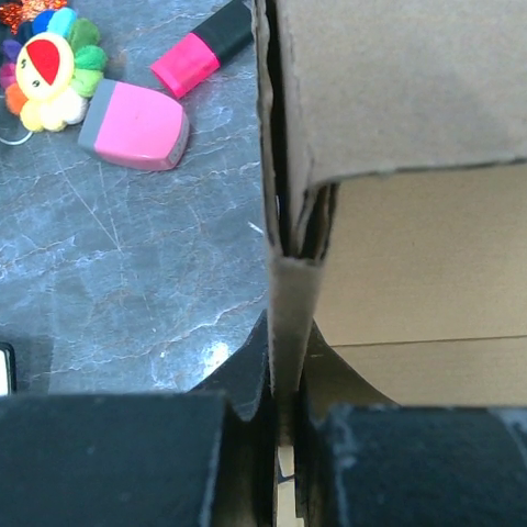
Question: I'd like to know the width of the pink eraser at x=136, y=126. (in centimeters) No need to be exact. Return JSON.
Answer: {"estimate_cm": 6}

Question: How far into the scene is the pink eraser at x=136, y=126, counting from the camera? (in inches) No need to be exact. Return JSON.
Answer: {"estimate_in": 9}

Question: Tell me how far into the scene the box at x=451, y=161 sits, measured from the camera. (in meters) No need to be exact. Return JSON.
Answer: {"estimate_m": 0.05}

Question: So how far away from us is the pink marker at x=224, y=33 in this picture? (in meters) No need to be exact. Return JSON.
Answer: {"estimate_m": 0.25}

